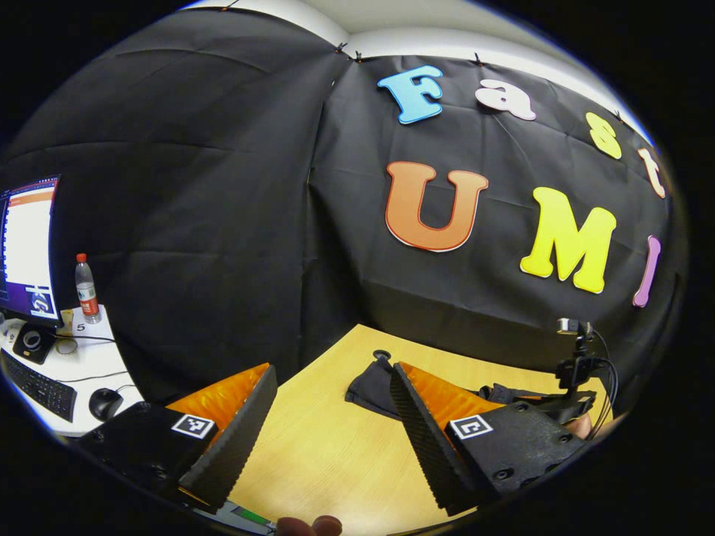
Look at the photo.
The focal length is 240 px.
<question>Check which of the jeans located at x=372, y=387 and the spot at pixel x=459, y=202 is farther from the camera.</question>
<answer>I'd go with the spot at pixel x=459, y=202.</answer>
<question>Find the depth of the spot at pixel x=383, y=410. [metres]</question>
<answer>Looks like 0.407 m.</answer>
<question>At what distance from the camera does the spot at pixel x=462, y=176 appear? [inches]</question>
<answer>That's 25.4 in.</answer>
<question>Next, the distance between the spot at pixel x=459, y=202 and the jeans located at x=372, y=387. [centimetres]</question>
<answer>Around 62.8 cm.</answer>
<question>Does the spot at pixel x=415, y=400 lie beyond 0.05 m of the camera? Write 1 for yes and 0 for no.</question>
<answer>1</answer>
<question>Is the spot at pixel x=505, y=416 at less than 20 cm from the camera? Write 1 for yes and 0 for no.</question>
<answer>1</answer>
